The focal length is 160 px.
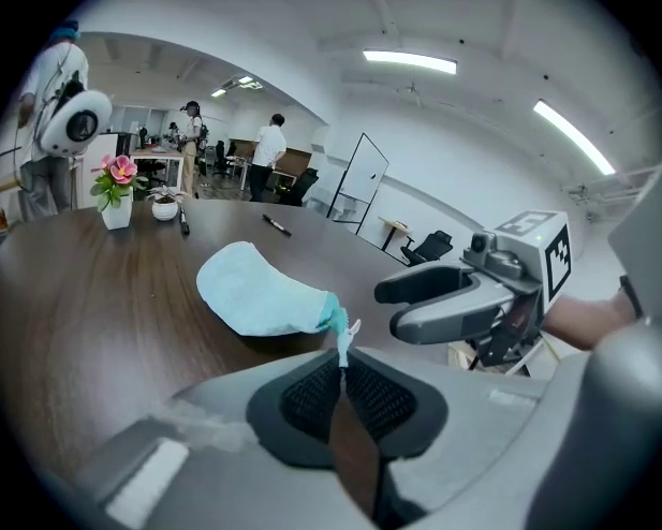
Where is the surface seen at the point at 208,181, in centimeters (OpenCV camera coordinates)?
(-297.5, -201.8, 317.9)

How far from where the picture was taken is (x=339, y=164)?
3.02m

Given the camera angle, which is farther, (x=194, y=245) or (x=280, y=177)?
(x=280, y=177)

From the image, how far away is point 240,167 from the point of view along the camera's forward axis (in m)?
3.92

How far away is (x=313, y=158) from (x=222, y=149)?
2705mm

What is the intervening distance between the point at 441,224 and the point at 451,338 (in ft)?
9.54

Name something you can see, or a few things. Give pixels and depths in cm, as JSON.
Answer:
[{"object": "pouch", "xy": [262, 297], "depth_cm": 19.5}]

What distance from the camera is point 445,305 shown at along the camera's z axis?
10.1 centimetres

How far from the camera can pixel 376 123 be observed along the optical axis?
2.45 metres

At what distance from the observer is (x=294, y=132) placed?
128.27 inches

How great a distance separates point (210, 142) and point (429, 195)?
5767mm

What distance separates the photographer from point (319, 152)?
3.19m

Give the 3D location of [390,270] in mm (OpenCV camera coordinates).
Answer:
(194, 19, 513)

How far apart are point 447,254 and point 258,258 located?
292.8 centimetres

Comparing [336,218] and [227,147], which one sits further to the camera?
[227,147]

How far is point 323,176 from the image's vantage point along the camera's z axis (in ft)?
10.64

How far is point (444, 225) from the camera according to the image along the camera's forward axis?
2.29 meters

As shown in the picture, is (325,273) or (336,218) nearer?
(325,273)
